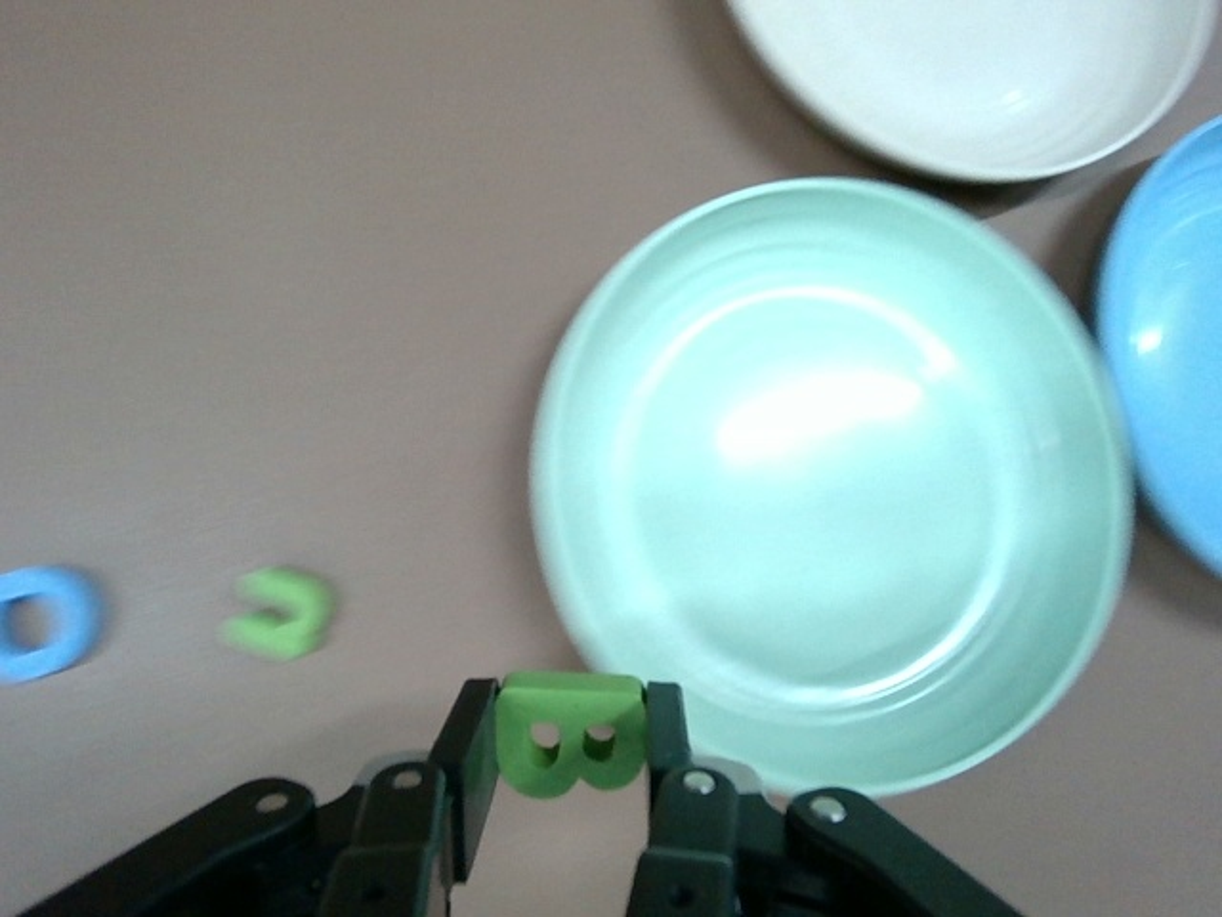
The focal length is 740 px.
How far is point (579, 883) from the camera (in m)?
0.238
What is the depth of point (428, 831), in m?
0.101
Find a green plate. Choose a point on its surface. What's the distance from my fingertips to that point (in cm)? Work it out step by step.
Where the fingertips would meet: at (570, 746), depth ≈ 16.4 cm
Green plate: at (650, 344), depth ≈ 24.8 cm
Ahead = object depth − fingertip depth = 24.8 − 16.4 = 8.4 cm
Right of the fingertips ≈ 2.1 cm
Down from the fingertips ≈ -10.3 cm
Total distance = √(ahead² + right² + down²) = √(8.4² + 2.1² + (-10.3)²) = 13.5 cm
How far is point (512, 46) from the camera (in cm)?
26.6
